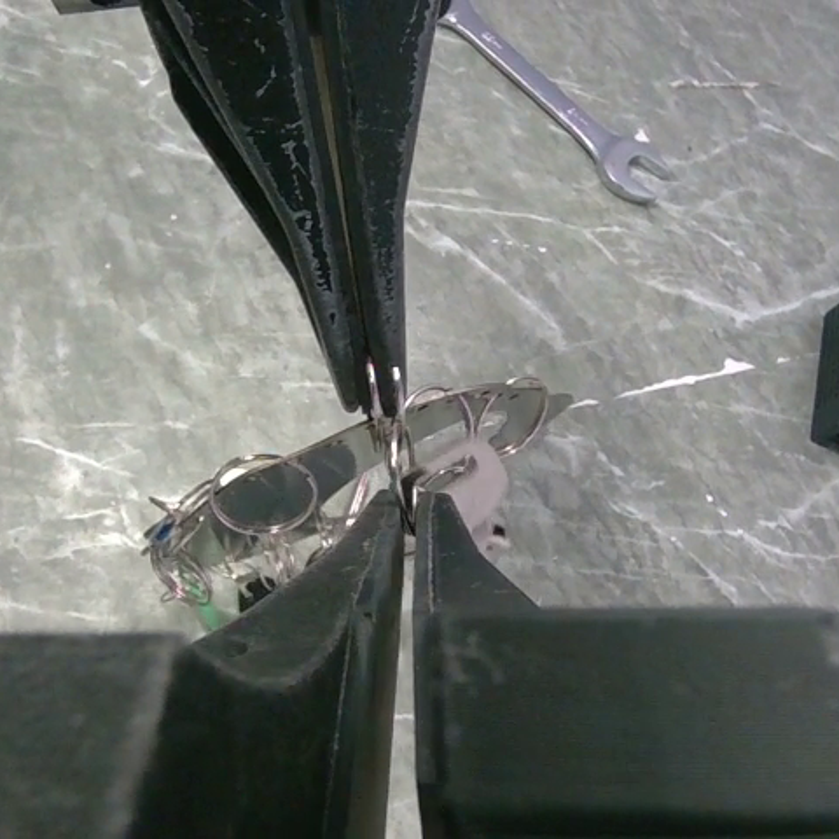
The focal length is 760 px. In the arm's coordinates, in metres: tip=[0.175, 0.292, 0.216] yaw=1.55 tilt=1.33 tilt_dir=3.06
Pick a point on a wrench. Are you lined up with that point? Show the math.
Wrench: pixel (617, 149)
Going straight down, the gripper lands at: (313, 659)
Gap right in the image ≈ 0.172 m
Gap up in the image ≈ 0.332 m
Image right, in the arm's axes = (cos(yaw), sin(yaw)) = (cos(1.55), sin(1.55)) = (0.021, 1.000)
Image up, in the arm's axes = (-sin(yaw), cos(yaw)) = (-1.000, 0.021)
Move = gap right * image right + gap up * image up = 0.172 * (0.021, 1.000) + 0.332 * (-1.000, 0.021) = (-0.328, 0.179) m
New position = tip + move = (0.175, 0.292) + (-0.328, 0.179) = (-0.153, 0.471) m
Distance to move = sqrt((-0.328)^2 + 0.179^2) = 0.374 m
Lined up (within 0.02 m)? 0.374 >= 0.02, so no
